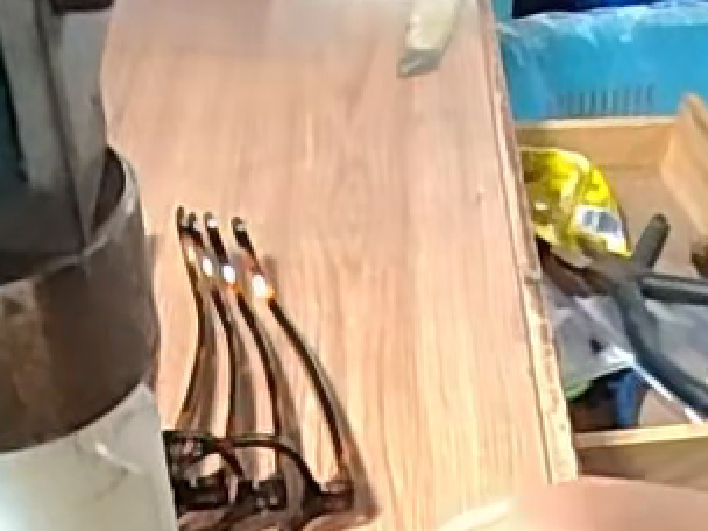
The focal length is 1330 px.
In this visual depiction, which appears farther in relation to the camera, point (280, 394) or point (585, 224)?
point (585, 224)

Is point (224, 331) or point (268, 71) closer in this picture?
point (224, 331)

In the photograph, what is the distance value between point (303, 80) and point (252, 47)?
0.148 feet

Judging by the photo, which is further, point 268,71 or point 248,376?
point 268,71

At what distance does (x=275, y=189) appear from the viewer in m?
0.56

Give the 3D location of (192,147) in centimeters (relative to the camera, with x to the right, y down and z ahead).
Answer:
(-7.3, -5.3, 59.7)

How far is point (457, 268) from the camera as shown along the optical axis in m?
0.51

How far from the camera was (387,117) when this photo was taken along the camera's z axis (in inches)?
23.78

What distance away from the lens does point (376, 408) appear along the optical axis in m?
0.45

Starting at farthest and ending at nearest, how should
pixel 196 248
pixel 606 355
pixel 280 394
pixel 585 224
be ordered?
pixel 585 224
pixel 606 355
pixel 196 248
pixel 280 394

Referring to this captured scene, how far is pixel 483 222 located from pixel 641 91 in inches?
23.23

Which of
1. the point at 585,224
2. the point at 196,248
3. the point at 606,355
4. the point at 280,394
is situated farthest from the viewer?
the point at 585,224

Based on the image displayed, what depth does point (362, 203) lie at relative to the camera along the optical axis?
546 mm

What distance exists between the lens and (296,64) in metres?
0.66

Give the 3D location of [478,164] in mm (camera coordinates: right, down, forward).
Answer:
(53, -43, 564)

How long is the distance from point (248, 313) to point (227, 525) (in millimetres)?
105

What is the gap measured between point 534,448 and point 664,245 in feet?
1.00

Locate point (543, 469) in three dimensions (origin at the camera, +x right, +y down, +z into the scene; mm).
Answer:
(60, 65, 422)

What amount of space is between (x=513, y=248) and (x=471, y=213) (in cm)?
2.7

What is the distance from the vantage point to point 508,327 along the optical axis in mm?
482

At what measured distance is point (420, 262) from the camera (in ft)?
1.69

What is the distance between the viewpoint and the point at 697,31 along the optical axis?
104.7 cm

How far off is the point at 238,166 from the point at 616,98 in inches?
22.44
